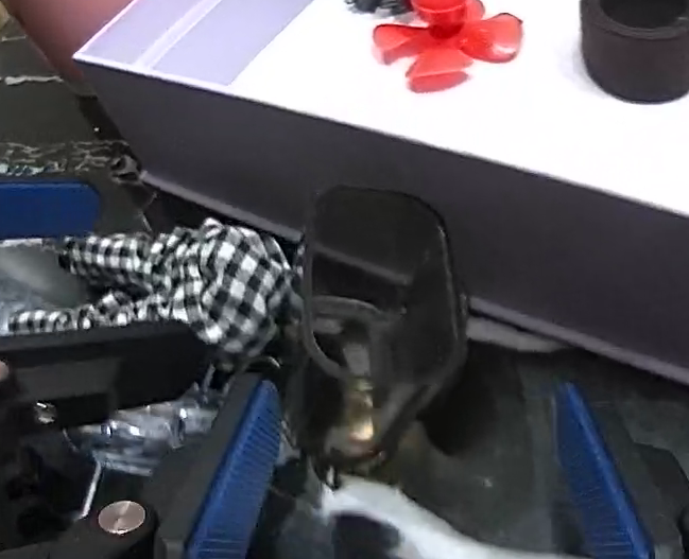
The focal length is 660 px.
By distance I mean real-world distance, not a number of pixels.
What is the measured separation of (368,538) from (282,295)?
59 mm

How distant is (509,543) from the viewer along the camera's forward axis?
0.13 m

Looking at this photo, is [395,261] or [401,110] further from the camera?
[401,110]

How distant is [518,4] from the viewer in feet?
0.74

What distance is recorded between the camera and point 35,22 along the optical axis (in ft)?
0.78

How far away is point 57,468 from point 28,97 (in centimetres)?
21.9

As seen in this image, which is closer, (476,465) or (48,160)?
(476,465)

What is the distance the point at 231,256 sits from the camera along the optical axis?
145 mm

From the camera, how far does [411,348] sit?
12.4 cm

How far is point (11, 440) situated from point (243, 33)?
7.35 inches

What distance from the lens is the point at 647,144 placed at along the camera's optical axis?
6.88 inches

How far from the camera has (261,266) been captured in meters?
0.15

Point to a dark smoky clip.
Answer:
(378, 317)

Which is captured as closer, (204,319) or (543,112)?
(204,319)

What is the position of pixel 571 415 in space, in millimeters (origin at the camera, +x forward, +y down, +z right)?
(108, 24, 39)

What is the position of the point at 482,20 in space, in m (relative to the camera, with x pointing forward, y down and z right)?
(0.212, -0.090, 0.047)

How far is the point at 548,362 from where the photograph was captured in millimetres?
152

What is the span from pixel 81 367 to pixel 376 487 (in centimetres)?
7.2
